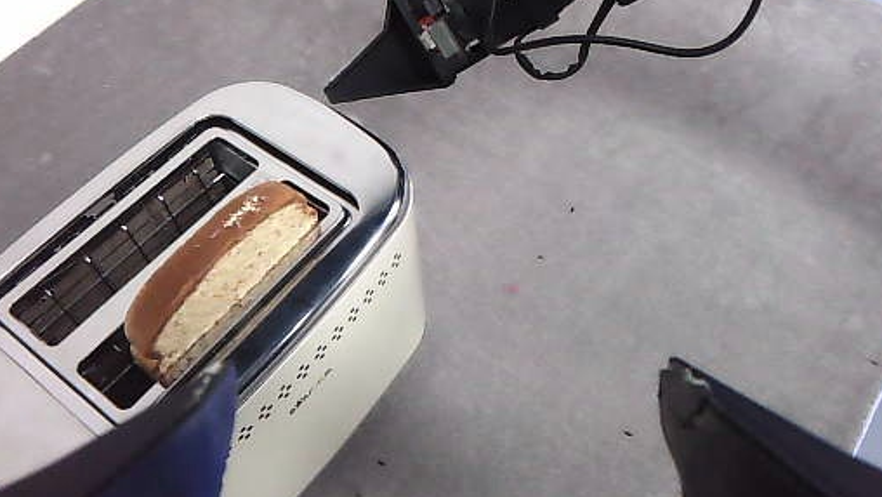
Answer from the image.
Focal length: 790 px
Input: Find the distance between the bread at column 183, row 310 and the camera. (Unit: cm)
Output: The bread at column 183, row 310 sits about 33.8 cm away.
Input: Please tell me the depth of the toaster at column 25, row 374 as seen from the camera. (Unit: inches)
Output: About 14.6 in.
